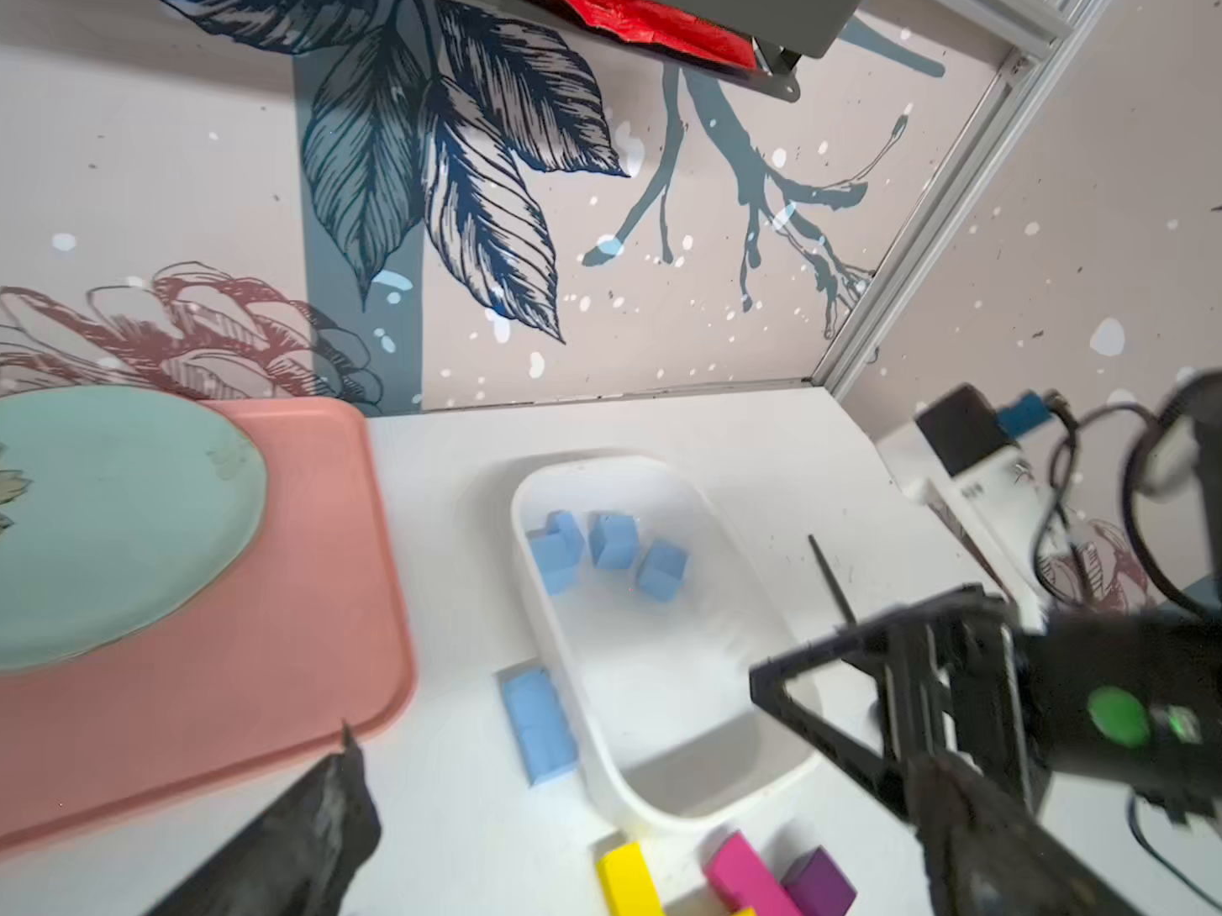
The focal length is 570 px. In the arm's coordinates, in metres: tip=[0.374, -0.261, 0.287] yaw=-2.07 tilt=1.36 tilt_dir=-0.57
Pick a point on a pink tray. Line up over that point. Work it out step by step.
Pink tray: at (14, 760)
Spot straight below the gripper: below the image
Gap right in the image ≈ -0.225 m
Gap up in the image ≈ 0.079 m
Image right, in the arm's axes = (cos(yaw), sin(yaw)) = (cos(-2.07), sin(-2.07)) = (-0.479, -0.878)
Image up, in the arm's axes = (-sin(yaw), cos(yaw)) = (0.878, -0.479)
Move = gap right * image right + gap up * image up = -0.225 * (-0.479, -0.878) + 0.079 * (0.878, -0.479) = (0.177, 0.160) m
Target = tip + move = (0.374, -0.261) + (0.177, 0.160) = (0.551, -0.101) m
Distance to move = sqrt(0.177^2 + 0.160^2) = 0.239 m
Lined up before the move (within 0.02 m)? 0.239 >= 0.02, so no
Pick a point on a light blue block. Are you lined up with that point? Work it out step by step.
Light blue block: at (614, 536)
Spot straight below the gripper: below the image
Gap right in the image ≈ 0.056 m
Gap up in the image ≈ 0.264 m
Image right, in the arm's axes = (cos(yaw), sin(yaw)) = (cos(-2.07), sin(-2.07)) = (-0.479, -0.878)
Image up, in the arm's axes = (-sin(yaw), cos(yaw)) = (0.878, -0.479)
Move = gap right * image right + gap up * image up = 0.056 * (-0.479, -0.878) + 0.264 * (0.878, -0.479) = (0.205, -0.176) m
Target = tip + move = (0.374, -0.261) + (0.205, -0.176) = (0.579, -0.437) m
Distance to move = sqrt(0.205^2 + (-0.176)^2) = 0.270 m
Lined up (within 0.02 m)? 0.270 >= 0.02, so no
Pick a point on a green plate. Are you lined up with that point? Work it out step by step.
Green plate: at (48, 518)
Spot straight below the gripper: below the image
Gap right in the image ≈ -0.289 m
Gap up in the image ≈ 0.196 m
Image right, in the arm's axes = (cos(yaw), sin(yaw)) = (cos(-2.07), sin(-2.07)) = (-0.479, -0.878)
Image up, in the arm's axes = (-sin(yaw), cos(yaw)) = (0.878, -0.479)
Move = gap right * image right + gap up * image up = -0.289 * (-0.479, -0.878) + 0.196 * (0.878, -0.479) = (0.311, 0.160) m
Target = tip + move = (0.374, -0.261) + (0.311, 0.160) = (0.685, -0.101) m
Distance to move = sqrt(0.311^2 + 0.160^2) = 0.350 m
Lined up (within 0.02 m)? 0.350 >= 0.02, so no
